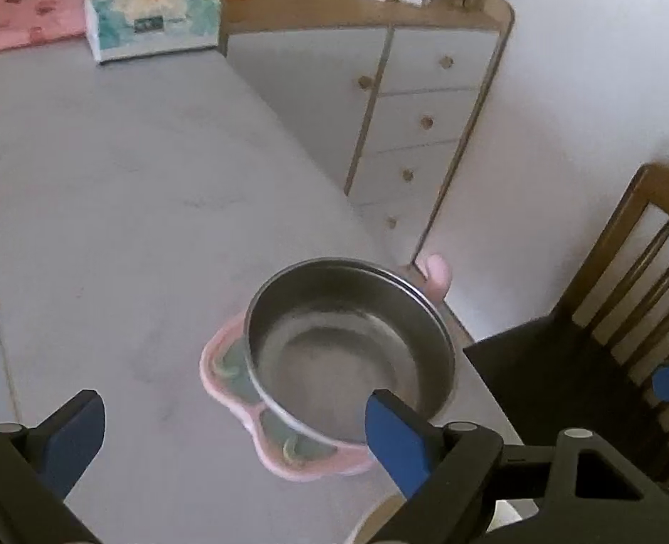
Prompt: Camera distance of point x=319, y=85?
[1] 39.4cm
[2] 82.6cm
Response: [2]

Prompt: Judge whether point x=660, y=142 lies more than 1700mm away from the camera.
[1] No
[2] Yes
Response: [1]

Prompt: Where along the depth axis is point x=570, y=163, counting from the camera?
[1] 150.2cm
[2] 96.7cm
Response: [2]

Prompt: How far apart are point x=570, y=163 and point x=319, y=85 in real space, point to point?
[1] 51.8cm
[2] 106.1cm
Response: [1]

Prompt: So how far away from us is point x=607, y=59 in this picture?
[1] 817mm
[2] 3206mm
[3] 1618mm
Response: [1]

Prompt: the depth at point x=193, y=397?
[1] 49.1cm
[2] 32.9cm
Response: [2]

